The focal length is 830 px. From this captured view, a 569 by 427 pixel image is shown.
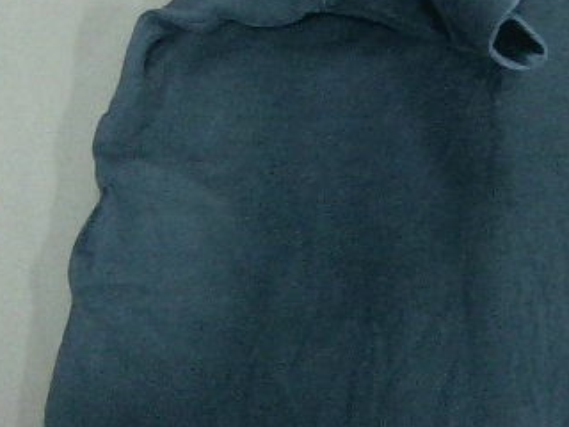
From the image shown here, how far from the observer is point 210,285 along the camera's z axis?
25.7 centimetres

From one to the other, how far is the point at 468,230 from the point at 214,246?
92mm

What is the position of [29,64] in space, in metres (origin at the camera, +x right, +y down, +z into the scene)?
(-0.074, -0.044, 0.248)

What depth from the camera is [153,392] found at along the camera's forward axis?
0.25 meters

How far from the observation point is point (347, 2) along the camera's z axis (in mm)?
278

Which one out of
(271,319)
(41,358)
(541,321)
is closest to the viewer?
(41,358)

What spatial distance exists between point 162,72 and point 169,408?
10.0 cm

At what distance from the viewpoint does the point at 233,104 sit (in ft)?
0.87

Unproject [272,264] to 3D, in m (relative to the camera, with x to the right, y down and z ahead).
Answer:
(-0.003, 0.016, 0.265)

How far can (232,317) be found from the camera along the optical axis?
0.26 metres

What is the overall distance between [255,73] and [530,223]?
0.380 ft

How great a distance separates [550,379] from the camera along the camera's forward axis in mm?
296

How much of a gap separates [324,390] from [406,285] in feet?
0.14

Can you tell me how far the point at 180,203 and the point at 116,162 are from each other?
2.2 centimetres

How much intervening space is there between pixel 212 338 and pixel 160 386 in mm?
20

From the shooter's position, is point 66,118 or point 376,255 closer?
point 66,118

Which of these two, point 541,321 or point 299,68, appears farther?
point 541,321

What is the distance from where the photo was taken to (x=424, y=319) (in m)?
0.28

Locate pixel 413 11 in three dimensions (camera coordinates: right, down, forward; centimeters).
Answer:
(4.5, -7.1, 28.6)

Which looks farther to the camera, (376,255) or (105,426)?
(376,255)

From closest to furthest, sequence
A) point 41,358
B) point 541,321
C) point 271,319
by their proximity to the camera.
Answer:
1. point 41,358
2. point 271,319
3. point 541,321

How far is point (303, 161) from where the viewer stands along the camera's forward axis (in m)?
0.27

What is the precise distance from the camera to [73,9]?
254 millimetres
